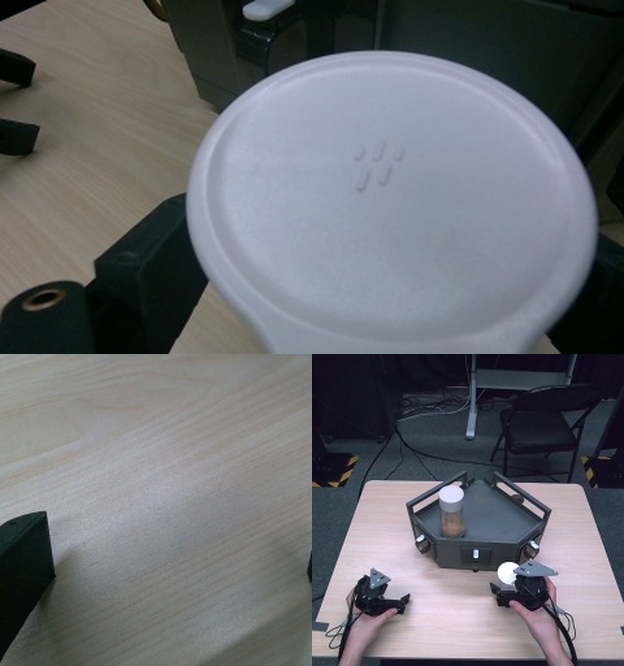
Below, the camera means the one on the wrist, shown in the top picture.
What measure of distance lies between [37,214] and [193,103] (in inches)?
4.43

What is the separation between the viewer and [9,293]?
0.17 metres

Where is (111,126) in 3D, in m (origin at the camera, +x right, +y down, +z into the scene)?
(-0.134, -0.034, 0.241)

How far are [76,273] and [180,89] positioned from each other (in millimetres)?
141

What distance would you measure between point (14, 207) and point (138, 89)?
109 millimetres

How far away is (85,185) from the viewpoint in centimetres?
21.1

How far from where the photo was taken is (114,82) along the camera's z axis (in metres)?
0.28

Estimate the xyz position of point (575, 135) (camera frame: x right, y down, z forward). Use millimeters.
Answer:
(81, -13, 108)

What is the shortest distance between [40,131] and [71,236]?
10.0cm

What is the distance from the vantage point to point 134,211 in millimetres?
196

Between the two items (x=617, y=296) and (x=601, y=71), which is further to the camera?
(x=601, y=71)

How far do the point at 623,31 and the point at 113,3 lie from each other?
16.24 inches

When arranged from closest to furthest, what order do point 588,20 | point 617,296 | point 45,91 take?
point 617,296 → point 588,20 → point 45,91

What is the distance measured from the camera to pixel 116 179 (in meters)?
0.21

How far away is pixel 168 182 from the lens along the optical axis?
8.08 inches

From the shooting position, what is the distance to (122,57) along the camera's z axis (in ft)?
0.97

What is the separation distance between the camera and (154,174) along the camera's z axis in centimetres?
21.1

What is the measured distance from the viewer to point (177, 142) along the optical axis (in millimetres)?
226

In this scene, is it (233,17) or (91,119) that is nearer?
(233,17)

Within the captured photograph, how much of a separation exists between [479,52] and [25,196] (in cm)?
24.5

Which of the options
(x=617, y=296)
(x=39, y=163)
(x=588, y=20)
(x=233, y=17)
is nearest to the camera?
(x=617, y=296)

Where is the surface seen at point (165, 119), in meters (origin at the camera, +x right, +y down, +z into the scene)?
(-0.097, -0.038, 0.241)

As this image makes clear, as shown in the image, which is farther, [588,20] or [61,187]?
[61,187]
